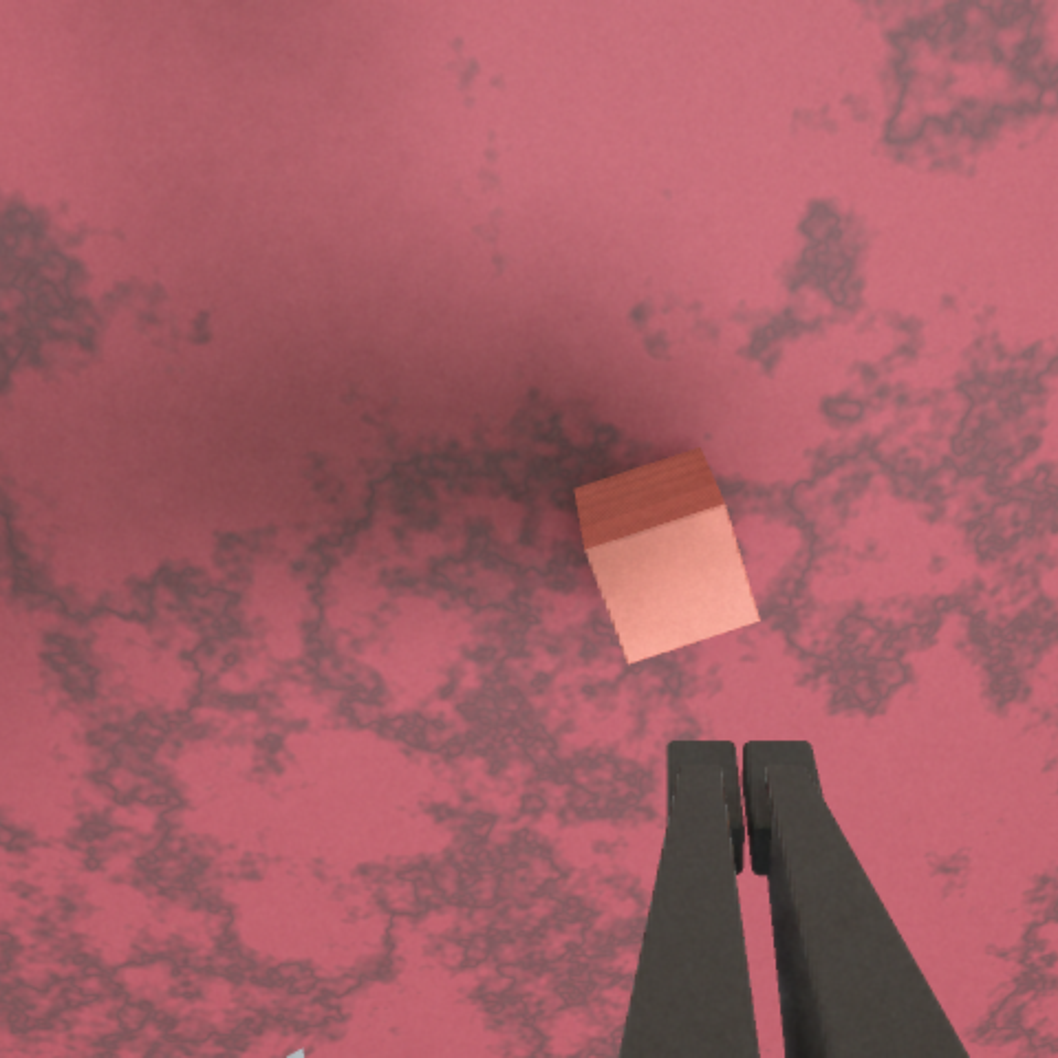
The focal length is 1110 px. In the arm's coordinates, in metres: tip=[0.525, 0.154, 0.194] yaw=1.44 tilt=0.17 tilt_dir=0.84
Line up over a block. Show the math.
Block: at (664, 556)
Going straight down, the gripper lands at: (643, 460)
Error right in the image ~ 0.001 m
Error up in the image ~ -0.007 m
Image right, in the arm's axes = (cos(yaw), sin(yaw)) = (cos(1.44), sin(1.44)) = (0.130, 0.991)
Image up, in the arm's axes = (-sin(yaw), cos(yaw)) = (-0.991, 0.130)
Move = error right * image right + error up * image up = 0.001 * (0.130, 0.991) + (-0.007) * (-0.991, 0.130) = (0.007, 0.000) m
New position = tip + move = (0.525, 0.154) + (0.007, 0.000) = (0.532, 0.154) m
Length of the move = sqrt(0.007**2 + 0.000**2) = 0.007 m
Lined up to begin with (within 0.02 m)? 0.007 < 0.02, so yes
